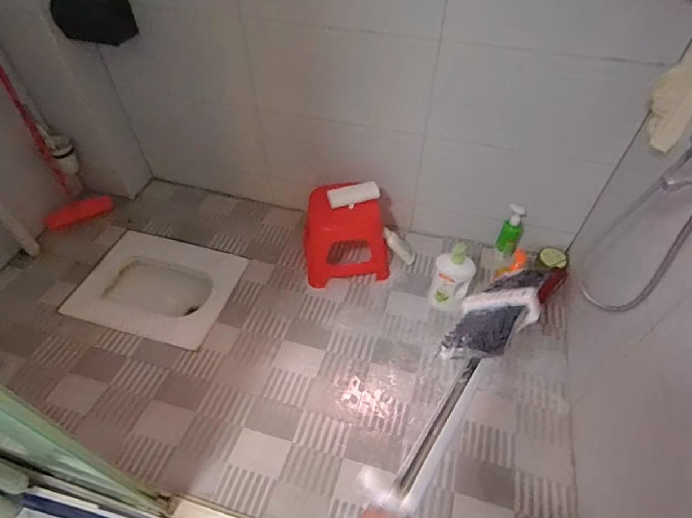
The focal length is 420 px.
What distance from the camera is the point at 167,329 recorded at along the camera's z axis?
1.454 metres

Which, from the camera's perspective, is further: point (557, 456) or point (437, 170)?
point (437, 170)

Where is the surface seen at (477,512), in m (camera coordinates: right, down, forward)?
(0.332, 0.641, 1.065)

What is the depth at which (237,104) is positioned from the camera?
5.287 feet

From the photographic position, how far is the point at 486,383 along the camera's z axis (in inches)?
50.13

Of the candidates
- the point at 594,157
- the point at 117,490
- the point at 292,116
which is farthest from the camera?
the point at 292,116

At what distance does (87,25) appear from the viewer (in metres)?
1.420

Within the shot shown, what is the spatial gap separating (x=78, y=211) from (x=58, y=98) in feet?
1.428

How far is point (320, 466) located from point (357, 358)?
0.340 meters

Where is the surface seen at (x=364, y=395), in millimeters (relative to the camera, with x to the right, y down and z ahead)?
(57, 410, 1266)

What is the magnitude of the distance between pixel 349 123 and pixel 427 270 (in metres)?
0.660

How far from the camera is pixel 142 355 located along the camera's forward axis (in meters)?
1.361

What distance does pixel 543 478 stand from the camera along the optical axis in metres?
1.107

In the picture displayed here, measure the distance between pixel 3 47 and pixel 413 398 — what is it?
5.625 feet

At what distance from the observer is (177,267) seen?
1.658 meters

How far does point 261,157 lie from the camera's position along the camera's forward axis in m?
1.692

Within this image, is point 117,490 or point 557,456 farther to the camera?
point 557,456

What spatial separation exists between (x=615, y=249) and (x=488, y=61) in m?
0.778

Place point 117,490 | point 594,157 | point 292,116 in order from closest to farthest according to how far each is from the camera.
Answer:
point 117,490
point 594,157
point 292,116

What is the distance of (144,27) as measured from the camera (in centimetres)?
147.2

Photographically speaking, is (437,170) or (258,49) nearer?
(258,49)

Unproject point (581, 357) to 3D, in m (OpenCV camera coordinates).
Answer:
(0.649, 0.272, 1.161)

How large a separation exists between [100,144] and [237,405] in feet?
4.014
